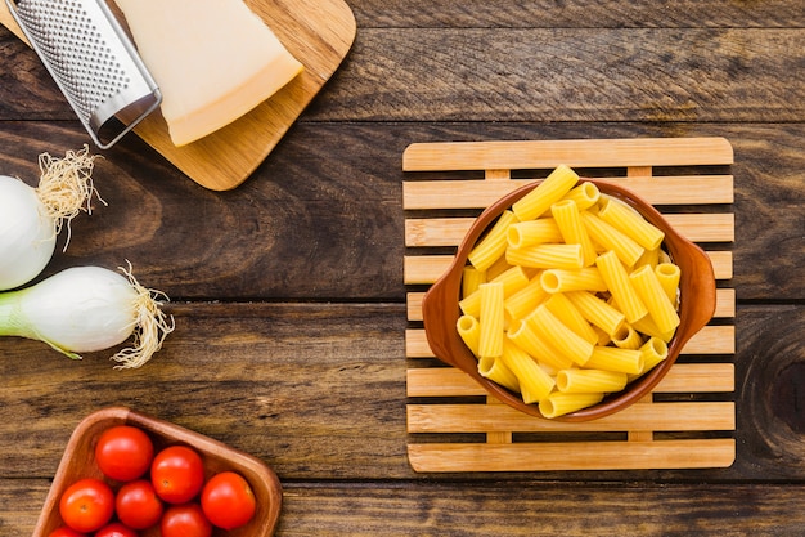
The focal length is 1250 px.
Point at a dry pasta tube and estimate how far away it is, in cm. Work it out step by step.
Pixel: (491, 320)
Edges: (490, 356), (491, 283)
Size in pixels = sqrt((491 - 490)^2 + (356 - 283)^2) = 73 px
Actual size ≈ 3.9 cm
Distance from the camera = focal length * actual size / size in pixels = 1250 * 3.9 / 73 = 66.8 cm
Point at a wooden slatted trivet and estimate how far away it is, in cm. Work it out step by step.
Pixel: (560, 444)
Edges: (547, 141), (590, 468)
Size in pixels = sqrt((590 - 547)^2 + (468 - 141)^2) = 330 px
Actual size ≈ 19.8 cm
Distance from the camera = focal length * actual size / size in pixels = 1250 * 19.8 / 330 = 75.0 cm
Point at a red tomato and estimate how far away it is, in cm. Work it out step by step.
Pixel: (228, 500)
Edges: (219, 474), (237, 527)
Size in pixels = sqrt((237 - 219)^2 + (527 - 474)^2) = 56 px
Actual size ≈ 3.3 cm
Distance from the camera = focal length * actual size / size in pixels = 1250 * 3.3 / 56 = 73.7 cm
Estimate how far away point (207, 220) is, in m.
0.760
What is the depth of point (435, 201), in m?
0.748
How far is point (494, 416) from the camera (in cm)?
75.2
